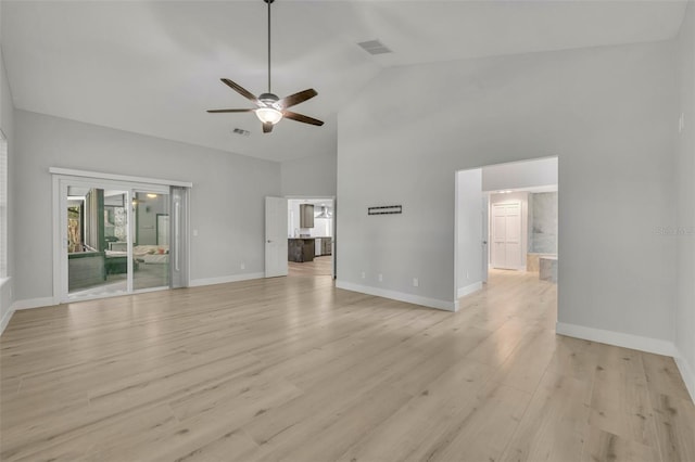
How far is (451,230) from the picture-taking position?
4789 mm

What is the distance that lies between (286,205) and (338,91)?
12.2ft

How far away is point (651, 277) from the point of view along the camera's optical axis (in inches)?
128

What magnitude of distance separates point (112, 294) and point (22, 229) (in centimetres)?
172

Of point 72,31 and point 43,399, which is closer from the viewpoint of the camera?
point 43,399

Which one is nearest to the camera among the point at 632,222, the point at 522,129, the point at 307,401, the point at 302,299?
the point at 307,401

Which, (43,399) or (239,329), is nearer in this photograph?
(43,399)

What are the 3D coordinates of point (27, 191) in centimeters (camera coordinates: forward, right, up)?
(495, -511, 63)

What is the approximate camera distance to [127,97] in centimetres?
507

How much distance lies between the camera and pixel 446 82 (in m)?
4.78

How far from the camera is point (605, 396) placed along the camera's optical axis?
7.83 ft

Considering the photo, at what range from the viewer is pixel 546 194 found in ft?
30.7

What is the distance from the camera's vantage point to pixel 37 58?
3977 millimetres

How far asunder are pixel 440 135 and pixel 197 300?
199 inches

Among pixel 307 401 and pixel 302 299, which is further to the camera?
pixel 302 299

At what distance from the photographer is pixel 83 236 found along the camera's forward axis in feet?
18.6

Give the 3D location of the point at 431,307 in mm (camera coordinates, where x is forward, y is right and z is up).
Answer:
(5012, 1360, -1237)

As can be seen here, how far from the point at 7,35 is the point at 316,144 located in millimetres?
5249

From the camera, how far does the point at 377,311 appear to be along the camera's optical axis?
4809 mm

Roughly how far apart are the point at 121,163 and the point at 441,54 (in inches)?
238

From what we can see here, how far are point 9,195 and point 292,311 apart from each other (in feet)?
14.0

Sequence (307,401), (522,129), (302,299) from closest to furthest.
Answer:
(307,401) → (522,129) → (302,299)

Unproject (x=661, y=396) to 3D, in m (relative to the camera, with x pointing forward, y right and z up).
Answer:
(2.40, 2.43, -1.28)
